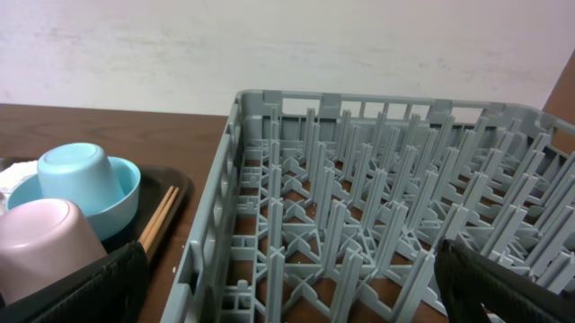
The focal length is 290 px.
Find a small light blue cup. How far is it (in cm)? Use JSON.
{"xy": [76, 176], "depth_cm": 26.6}
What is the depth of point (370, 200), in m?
0.311
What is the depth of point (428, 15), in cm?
50.7
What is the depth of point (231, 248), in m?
0.287
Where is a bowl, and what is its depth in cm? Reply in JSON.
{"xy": [109, 221], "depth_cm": 28.5}
